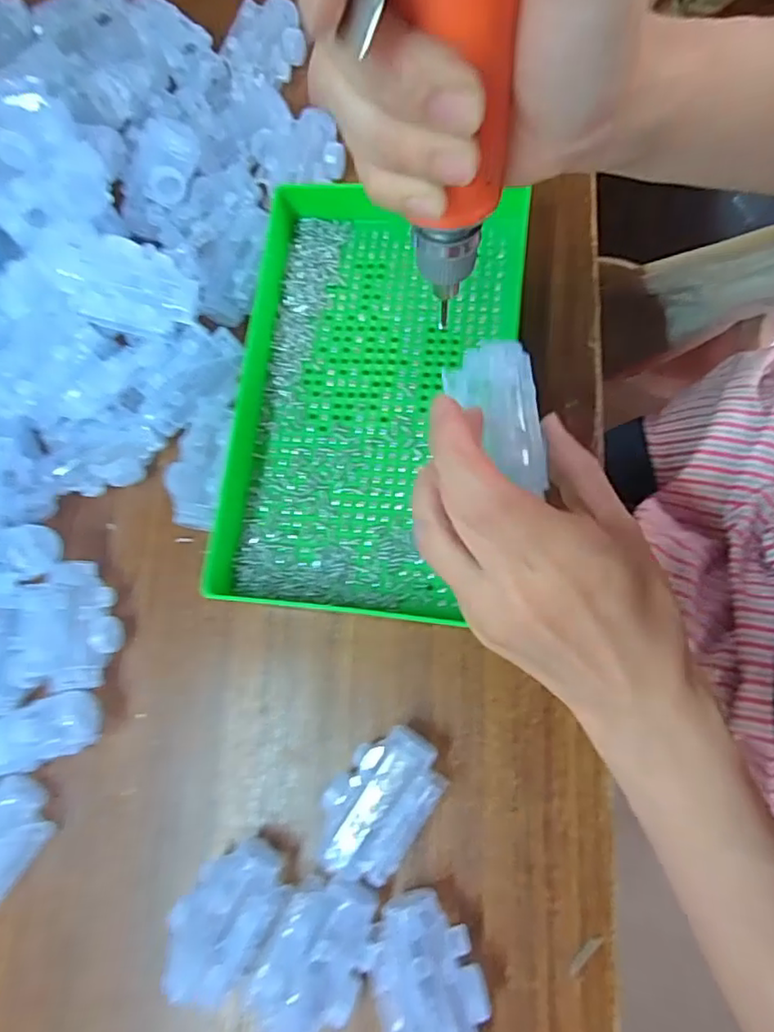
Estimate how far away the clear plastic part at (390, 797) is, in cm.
29.3
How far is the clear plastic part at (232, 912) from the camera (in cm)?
29.4
